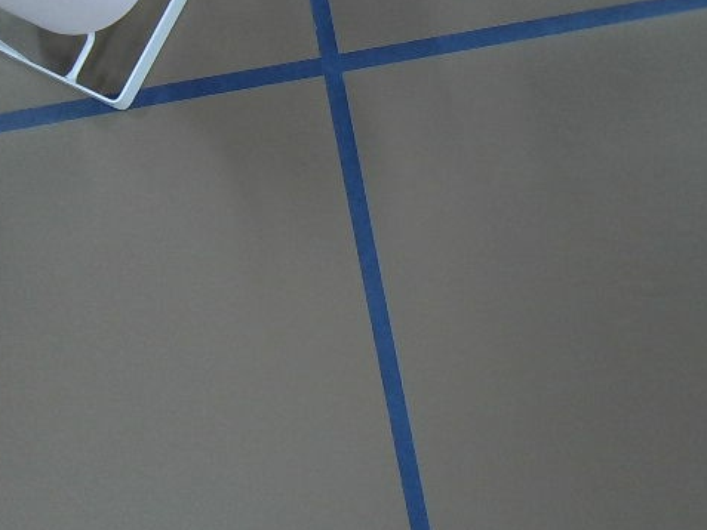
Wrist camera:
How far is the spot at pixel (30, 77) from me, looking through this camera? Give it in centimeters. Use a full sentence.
The z-distance from the camera to the spot at pixel (30, 77) is 36.8 centimeters.

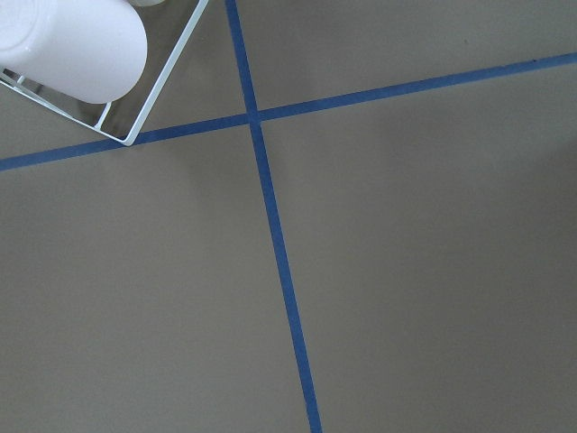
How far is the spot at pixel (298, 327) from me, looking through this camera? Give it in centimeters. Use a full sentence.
The z-distance from the camera to the spot at pixel (298, 327) is 36.7 centimeters.

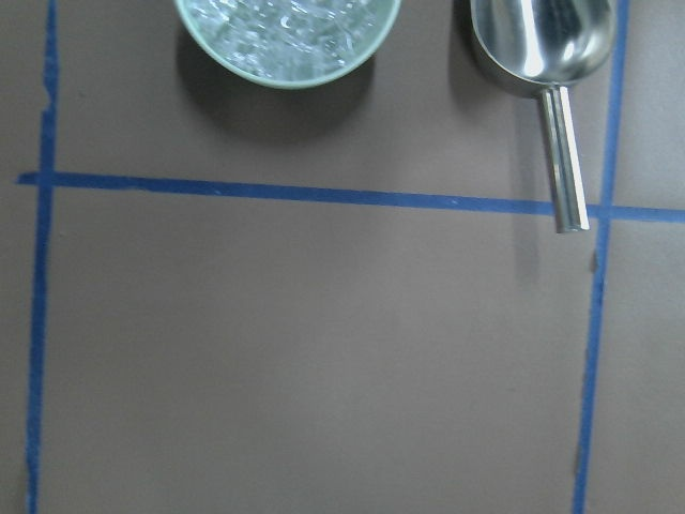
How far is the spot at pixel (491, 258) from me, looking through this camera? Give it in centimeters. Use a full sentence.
The z-distance from the camera to the spot at pixel (491, 258) is 36.7 centimeters.

